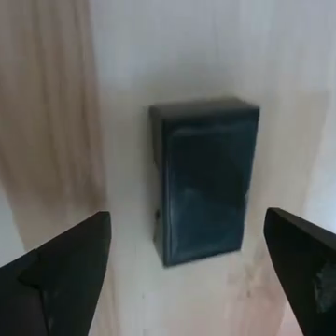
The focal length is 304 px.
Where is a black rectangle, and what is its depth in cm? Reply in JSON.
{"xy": [204, 182], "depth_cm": 10.7}
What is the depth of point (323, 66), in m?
0.123
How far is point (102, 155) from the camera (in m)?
0.111
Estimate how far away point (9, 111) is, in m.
0.095
